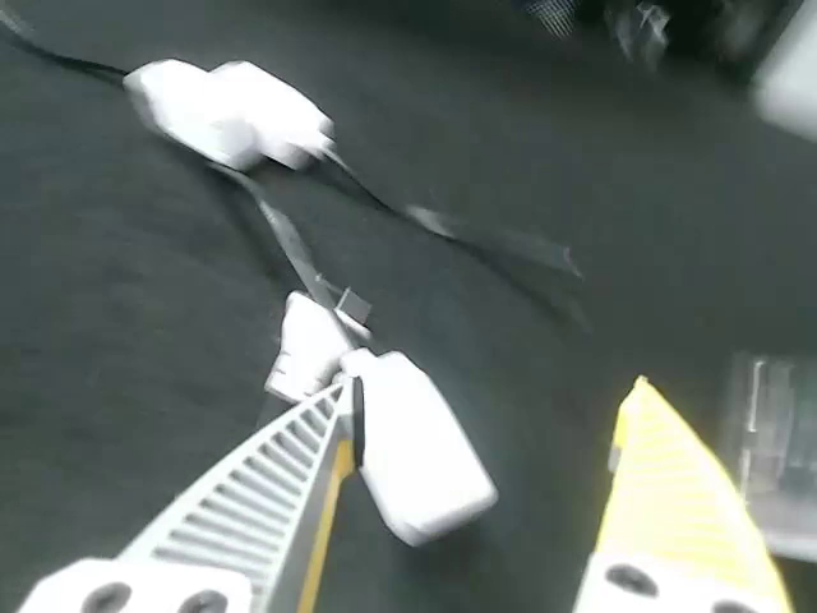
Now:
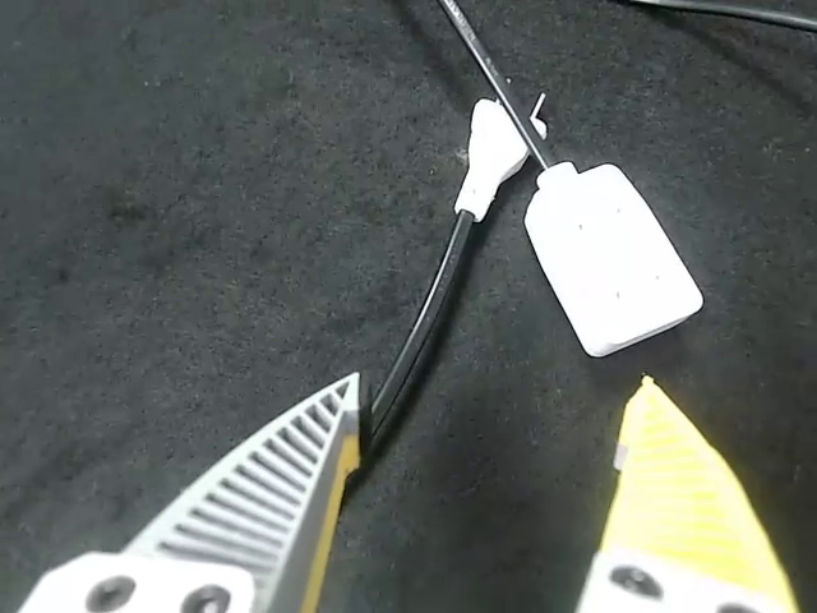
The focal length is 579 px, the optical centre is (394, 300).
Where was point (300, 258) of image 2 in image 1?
[106, 434]
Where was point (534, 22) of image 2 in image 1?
[345, 230]
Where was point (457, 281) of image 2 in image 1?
hidden
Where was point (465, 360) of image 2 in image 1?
hidden
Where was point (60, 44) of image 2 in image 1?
out of view
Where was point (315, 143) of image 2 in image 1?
[138, 322]
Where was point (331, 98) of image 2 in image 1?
[158, 282]
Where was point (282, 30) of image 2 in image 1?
[118, 219]
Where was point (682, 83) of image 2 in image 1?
[460, 286]
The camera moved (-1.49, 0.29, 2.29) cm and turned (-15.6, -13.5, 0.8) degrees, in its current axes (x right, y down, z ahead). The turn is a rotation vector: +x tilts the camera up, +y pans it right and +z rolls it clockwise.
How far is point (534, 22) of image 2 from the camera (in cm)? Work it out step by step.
Match in image 1: (345, 230)
Lens distortion: small
Corrected for the turn = (345, 230) rotated by (15.6, 13.5, -0.8) degrees = (482, 58)
Parallax in x = 482 − 534 = -52 px
Pixels from centre = 482 − 394 = 88 px
Depth = (focal length × move right − pixels from centre × move ahead) ÷ parallax = (579 × (-1.49) − 88 × 2.29) ÷ (-52) = (-862.71 − 201.52) ÷ (-52) = -1064.23 ÷ (-52) = 20.5 cm
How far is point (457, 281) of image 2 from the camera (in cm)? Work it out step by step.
Match in image 1: hidden, so can't triangulate
Depth by eye ≈ 17.8 cm
